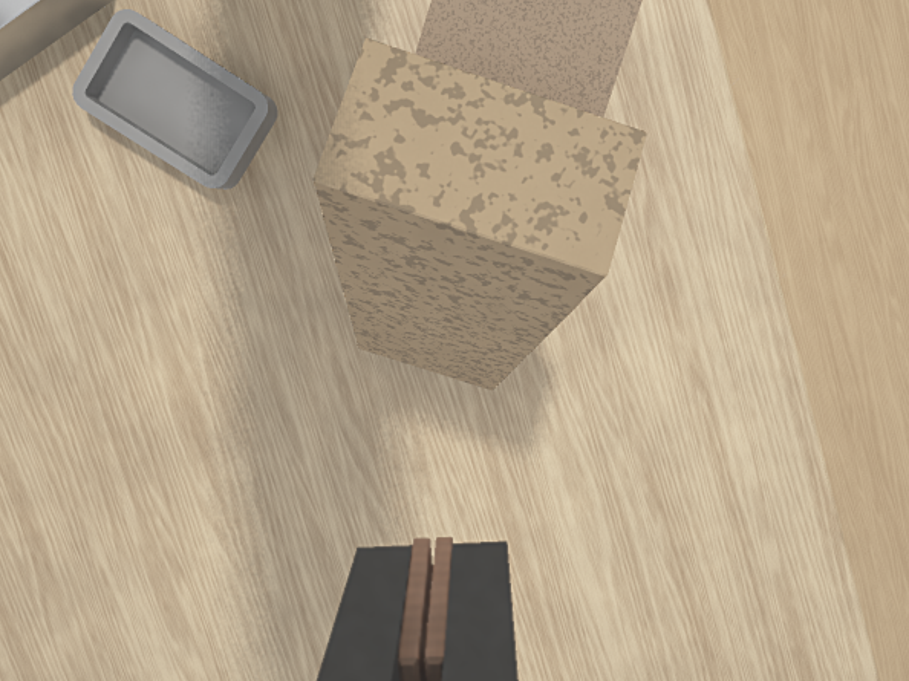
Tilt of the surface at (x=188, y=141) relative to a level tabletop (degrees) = 0
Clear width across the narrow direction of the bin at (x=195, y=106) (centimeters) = 4.2
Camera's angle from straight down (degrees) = 9
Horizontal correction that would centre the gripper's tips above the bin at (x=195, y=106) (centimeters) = 17.9
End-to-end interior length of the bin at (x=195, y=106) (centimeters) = 7.3
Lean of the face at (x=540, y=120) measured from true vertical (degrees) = 70
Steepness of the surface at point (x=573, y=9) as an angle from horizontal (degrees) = 0
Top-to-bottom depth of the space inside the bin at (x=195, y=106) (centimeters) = 1.3
